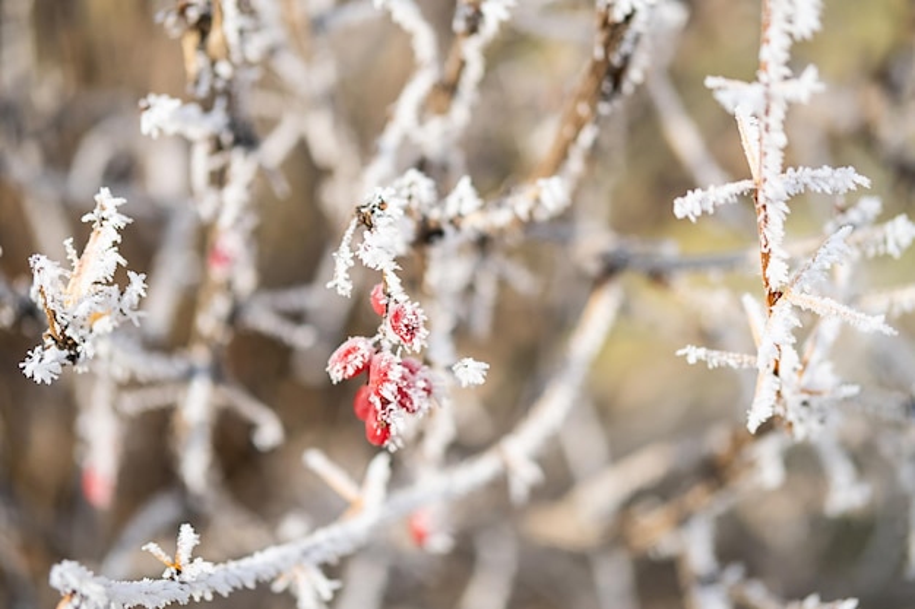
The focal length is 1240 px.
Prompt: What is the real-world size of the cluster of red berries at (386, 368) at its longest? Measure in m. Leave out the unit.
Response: 0.027

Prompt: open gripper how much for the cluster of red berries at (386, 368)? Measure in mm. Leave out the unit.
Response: 18

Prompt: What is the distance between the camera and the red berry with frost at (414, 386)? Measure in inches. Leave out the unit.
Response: 8.5

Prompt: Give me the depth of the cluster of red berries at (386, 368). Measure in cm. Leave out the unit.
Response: 21.2

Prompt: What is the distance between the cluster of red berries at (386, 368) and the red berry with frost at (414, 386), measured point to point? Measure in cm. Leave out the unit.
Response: 0.7

